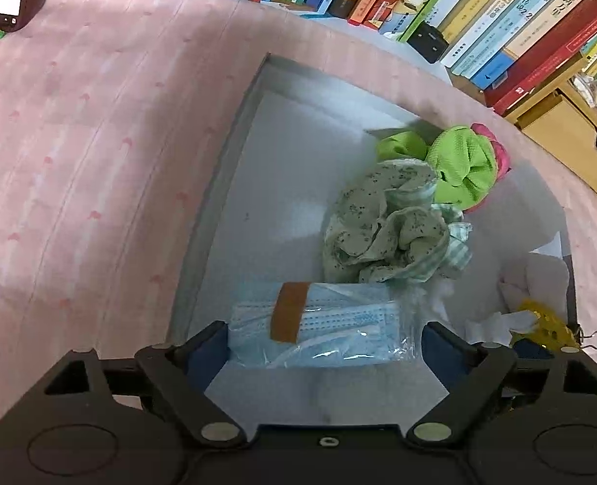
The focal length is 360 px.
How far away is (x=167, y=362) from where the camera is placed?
8.9 centimetres

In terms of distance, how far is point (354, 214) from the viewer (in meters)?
0.201

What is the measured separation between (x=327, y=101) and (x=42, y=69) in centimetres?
20.9

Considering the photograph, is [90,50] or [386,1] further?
[386,1]

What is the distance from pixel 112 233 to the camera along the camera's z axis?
17.4cm

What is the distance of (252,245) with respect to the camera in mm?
197

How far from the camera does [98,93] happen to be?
0.194 m

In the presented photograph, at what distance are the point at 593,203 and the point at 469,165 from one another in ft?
1.131

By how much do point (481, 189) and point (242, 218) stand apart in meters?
0.154

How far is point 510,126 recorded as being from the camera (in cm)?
34.4

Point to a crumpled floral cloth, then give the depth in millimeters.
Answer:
(389,224), 176 millimeters

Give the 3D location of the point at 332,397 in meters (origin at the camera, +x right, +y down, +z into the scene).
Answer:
(0.017, 0.083, 0.181)

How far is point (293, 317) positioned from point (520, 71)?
0.362 m

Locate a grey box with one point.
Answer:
(214, 205)

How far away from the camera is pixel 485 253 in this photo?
255mm

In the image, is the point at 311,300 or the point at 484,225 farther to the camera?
the point at 484,225

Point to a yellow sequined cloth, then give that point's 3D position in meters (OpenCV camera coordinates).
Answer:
[544, 321], at (0.167, 0.055, 0.202)

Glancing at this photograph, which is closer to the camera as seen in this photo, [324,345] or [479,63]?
[324,345]

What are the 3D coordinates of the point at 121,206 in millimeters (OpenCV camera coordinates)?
(-97, -19, 180)

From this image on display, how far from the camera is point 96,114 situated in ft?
0.623
